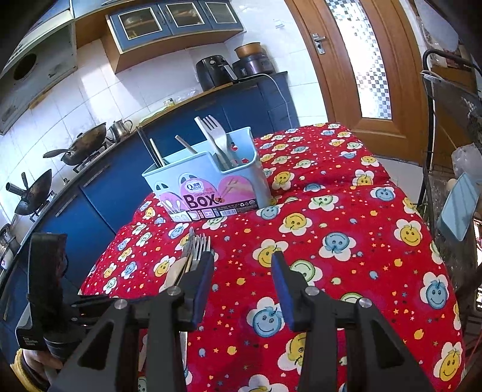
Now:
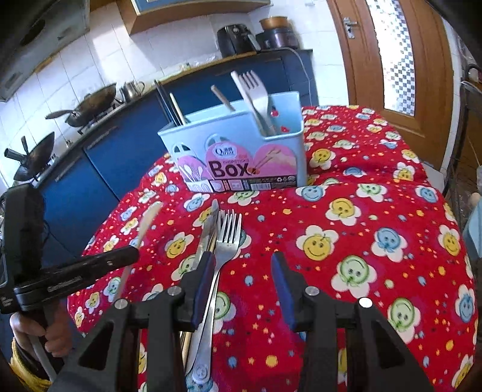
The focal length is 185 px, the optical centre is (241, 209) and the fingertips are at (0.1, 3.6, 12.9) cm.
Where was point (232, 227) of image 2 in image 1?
[204, 247]
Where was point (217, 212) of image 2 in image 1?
[193, 237]
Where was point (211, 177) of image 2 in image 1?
[187, 208]
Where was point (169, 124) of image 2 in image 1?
[152, 165]
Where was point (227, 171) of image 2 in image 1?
[199, 202]
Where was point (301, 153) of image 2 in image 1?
[257, 180]
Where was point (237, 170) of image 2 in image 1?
[206, 200]
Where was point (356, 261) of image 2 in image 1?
[303, 264]
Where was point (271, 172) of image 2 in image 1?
[234, 199]
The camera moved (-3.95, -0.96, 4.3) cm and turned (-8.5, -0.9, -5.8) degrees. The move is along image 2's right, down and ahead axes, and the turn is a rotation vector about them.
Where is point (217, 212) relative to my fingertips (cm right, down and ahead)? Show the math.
Same point in image 1: (193, 237)
Lens distortion: too large to triangulate
Depth by eye ≈ 22.3 cm
Right of the camera = (x − centre x) × depth / focal length = (217 − 241) × 22.3 / 185 = -2.9 cm
Down from the camera = (y − centre y) × depth / focal length = (212 − 209) × 22.3 / 185 = 0.4 cm
From the fingertips = (right, down, depth) − fingertips = (-2.9, 0.4, 22.3) − (0.1, 3.6, 12.9) = (-3.0, -3.2, 9.4) cm
Between the fingers? no
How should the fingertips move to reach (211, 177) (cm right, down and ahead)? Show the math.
Same point in image 1: (187, 208)
Lens distortion: small
With the camera's turn undone = (187, 208) rotated by (8.5, 0.9, 5.8) degrees = (191, 175)
Parallax in x = 191 − 211 = -20 px
Pixels from centre = 191 − 241 = -50 px
Depth = (focal length × move right − pixels from centre × move ahead) / parallax = (185 × (-3.95) − (-50) × 4.3) / (-20) = (-730.75 − (-215)) / (-20) = -515.75 / (-20) = 25.8 cm
Right of the camera ≈ -4.3 cm
Down from the camera ≈ -4.6 cm
From the fingertips = (right, down, depth) − fingertips = (-4.3, -4.6, 25.8) − (0.1, 3.6, 12.9) = (-4.4, -8.2, 12.9) cm
Between the fingers? no
